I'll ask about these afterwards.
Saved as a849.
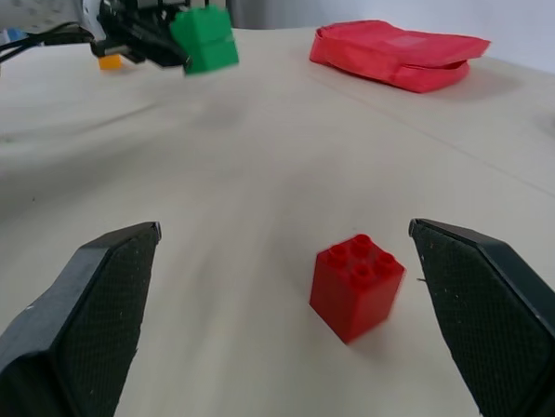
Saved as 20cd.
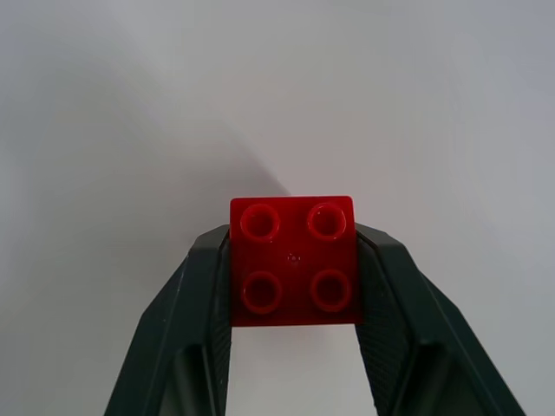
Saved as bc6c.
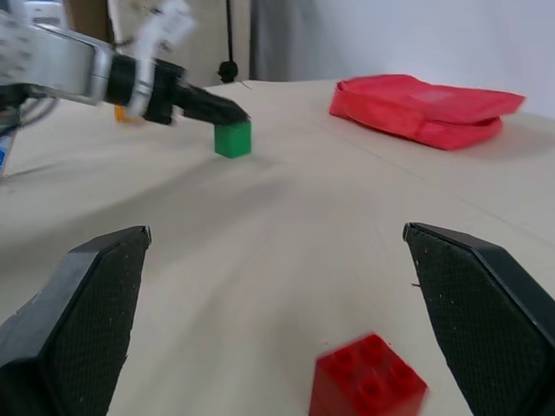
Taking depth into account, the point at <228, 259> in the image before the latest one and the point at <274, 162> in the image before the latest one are 6 centimetres apart.
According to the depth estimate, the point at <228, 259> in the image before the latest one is 8 centimetres from the camera.
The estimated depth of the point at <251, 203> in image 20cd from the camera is 8 centimetres.
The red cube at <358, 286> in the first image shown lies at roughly 16 centimetres from the camera.
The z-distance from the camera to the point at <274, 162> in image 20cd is 14 centimetres.
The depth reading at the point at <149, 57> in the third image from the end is 33 centimetres.
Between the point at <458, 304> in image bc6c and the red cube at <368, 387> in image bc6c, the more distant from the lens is the red cube at <368, 387> in image bc6c.
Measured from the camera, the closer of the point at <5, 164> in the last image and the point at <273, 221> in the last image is the point at <273, 221> in the last image.
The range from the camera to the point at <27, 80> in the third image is 28 centimetres.
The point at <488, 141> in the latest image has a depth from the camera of 51 centimetres.
